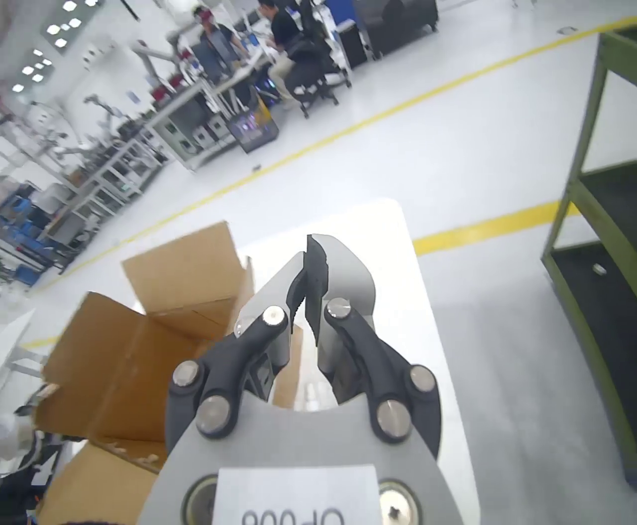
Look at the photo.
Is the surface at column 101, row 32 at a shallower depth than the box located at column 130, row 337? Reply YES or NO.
NO
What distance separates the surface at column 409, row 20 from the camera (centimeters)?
246.1 cm
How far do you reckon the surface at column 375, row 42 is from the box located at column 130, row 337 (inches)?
146.1 in
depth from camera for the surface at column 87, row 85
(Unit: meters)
4.283 m
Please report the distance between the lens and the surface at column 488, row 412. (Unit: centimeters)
72.9 cm
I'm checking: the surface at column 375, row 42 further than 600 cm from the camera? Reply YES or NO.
NO
